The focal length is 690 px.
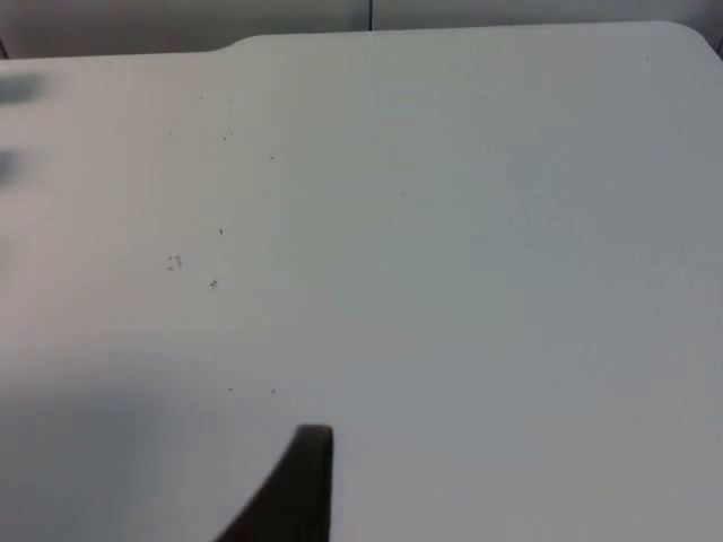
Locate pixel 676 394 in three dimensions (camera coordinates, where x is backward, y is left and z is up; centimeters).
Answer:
(-44.3, -20.1, -6.6)

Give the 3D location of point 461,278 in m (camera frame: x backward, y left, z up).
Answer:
(-0.509, -0.075, 0.009)

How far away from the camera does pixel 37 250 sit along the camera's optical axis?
52.9 centimetres

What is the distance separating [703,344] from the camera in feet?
1.538

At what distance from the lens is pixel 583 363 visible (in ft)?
1.505

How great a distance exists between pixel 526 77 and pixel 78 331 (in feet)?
1.565

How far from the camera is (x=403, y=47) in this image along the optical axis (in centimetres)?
72.1

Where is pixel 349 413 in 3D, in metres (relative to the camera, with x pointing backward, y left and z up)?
(-0.434, 0.007, -0.078)

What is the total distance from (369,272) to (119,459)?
214 millimetres

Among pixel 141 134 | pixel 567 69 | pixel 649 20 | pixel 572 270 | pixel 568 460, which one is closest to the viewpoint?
pixel 568 460

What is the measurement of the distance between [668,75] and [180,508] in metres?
0.604

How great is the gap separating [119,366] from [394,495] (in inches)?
7.93

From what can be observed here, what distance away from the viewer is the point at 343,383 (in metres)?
0.449

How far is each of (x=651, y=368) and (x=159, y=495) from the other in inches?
12.54

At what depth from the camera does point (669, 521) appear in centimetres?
38.8

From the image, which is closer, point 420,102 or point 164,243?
point 164,243

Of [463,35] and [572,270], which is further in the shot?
[463,35]

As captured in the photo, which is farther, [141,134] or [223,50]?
[223,50]

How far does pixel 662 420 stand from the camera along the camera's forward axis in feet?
1.412

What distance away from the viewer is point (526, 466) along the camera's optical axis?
1.344 ft

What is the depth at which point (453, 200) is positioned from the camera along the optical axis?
0.566 metres

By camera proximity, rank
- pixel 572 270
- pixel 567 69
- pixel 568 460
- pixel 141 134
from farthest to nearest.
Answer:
1. pixel 567 69
2. pixel 141 134
3. pixel 572 270
4. pixel 568 460

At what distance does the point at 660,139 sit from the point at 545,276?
0.688 ft
